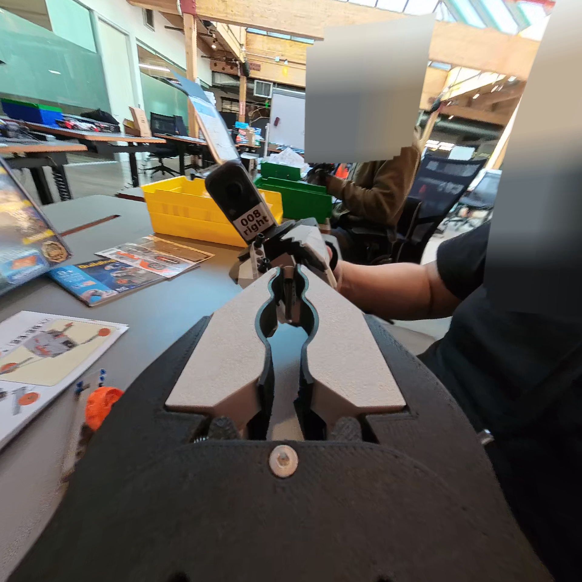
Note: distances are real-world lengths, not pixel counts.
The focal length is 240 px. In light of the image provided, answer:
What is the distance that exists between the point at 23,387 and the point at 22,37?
231.28 inches

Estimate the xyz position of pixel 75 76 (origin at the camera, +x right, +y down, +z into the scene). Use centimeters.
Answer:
(-364.7, -363.1, 413.5)

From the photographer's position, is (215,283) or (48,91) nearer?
(215,283)

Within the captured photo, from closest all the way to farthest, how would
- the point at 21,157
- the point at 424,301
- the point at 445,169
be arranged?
the point at 424,301
the point at 445,169
the point at 21,157

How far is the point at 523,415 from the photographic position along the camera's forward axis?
0.598ft

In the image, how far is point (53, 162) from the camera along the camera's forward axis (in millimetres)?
1674

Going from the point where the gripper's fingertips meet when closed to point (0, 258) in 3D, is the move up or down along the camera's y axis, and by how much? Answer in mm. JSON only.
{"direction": "up", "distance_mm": 24}

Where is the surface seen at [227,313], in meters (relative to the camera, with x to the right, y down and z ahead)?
(-0.025, 0.009, 0.097)

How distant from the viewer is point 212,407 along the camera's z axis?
0.064m

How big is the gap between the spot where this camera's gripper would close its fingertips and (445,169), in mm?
1417

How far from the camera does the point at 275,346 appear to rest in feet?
1.052

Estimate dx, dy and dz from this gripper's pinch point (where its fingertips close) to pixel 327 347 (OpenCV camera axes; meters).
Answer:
(0.013, 0.033, -0.071)

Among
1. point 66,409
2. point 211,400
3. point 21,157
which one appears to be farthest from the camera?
point 21,157

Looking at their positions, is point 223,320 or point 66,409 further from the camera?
point 66,409

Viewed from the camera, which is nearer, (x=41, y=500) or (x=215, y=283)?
(x=41, y=500)

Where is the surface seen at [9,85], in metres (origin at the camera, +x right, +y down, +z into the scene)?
(-3.784, -2.758, 3.279)

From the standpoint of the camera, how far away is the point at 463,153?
3.751 metres

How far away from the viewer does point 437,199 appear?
1.156 meters

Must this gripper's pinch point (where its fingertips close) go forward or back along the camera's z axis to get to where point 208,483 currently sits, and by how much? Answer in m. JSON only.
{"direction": "back", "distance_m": 0.106}

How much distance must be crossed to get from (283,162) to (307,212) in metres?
1.074

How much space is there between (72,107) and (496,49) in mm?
7396

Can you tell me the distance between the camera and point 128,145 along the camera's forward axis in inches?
96.87

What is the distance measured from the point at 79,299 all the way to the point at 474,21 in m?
7.540

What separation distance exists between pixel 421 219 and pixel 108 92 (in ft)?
21.798

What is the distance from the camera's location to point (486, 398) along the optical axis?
0.216 m

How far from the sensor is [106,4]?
4.433m
